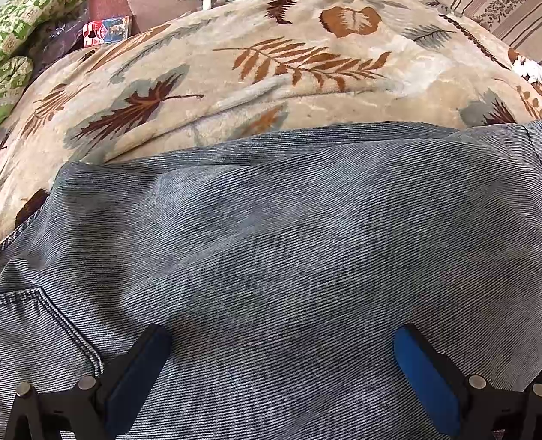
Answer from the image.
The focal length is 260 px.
Let me know the depth of the blue-grey corduroy-striped denim pants at pixel x=282, y=235. (in centimetres)
11.5
Where along the depth axis is the surface at x=476, y=125, counting from the camera in centimetres?
15.7
How much more remote from the camera is the surface at x=136, y=176 than the surface at x=122, y=379 in centimetres?
7.8
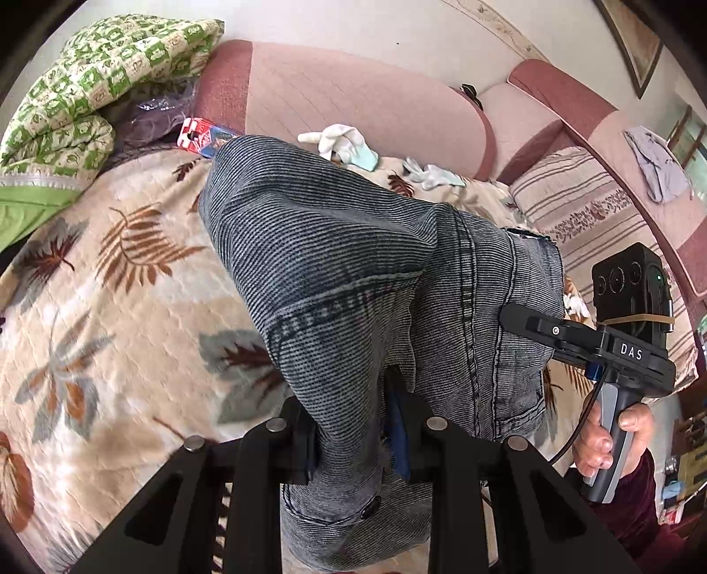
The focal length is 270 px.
Let me know the depth of the surface at x=333, y=368. (in centimetres)
7.8
Where along the depth axis is the surface at x=320, y=321, counting from the camera in centimetres?
7.6
How much more remote from the camera is the surface at x=498, y=179 than the red packet at pixel x=199, y=135 in centimetres?
38.5
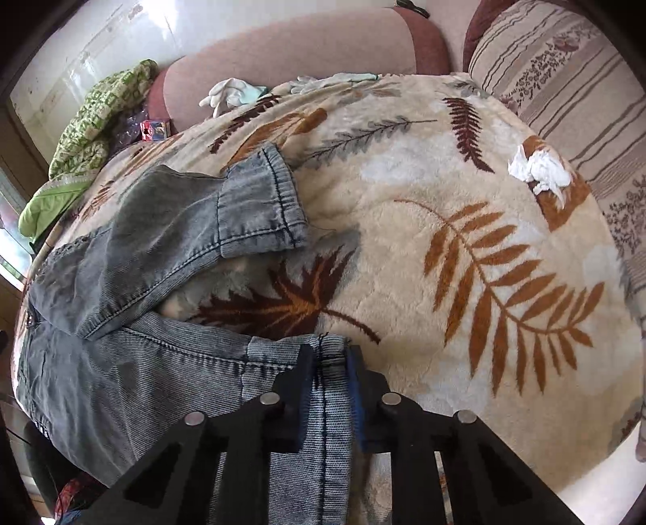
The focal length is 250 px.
Let me know the depth of the blanket at pixel x=444, y=202. (in centimetres)
18.1
Where along the depth axis is the surface at x=232, y=100, counting from the camera in centimetres?
42.5
How much more remote from the camera is the surface at x=135, y=193 than the surface at x=226, y=429 in centimetres?
12.1
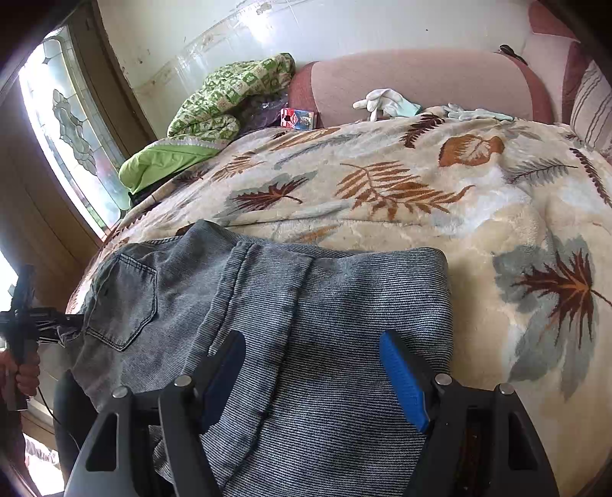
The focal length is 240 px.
Let me know the depth of the surface at x=469, y=333. (in centimetres)
11.1
Where along the depth axis is the pink headboard at pixel x=421, y=84, counting from the camera in centimetres?
40.5
How much more remote from the camera is the white glove at pixel x=386, y=101 than the back pocket at pixel x=126, y=302 in centimetres?
23.9
